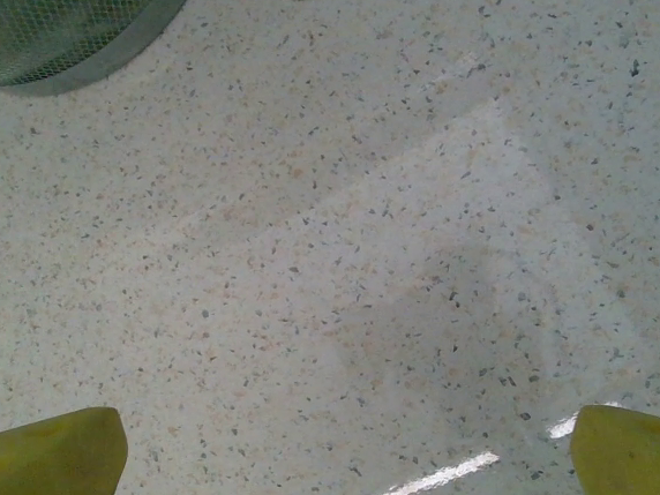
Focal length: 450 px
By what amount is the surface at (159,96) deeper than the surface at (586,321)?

About 56 millimeters.

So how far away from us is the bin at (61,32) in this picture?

About 203 millimeters.

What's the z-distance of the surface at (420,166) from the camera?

About 195 millimeters.

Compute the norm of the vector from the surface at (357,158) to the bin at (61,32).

About 141 millimeters.

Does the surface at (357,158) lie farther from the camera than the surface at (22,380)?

No.

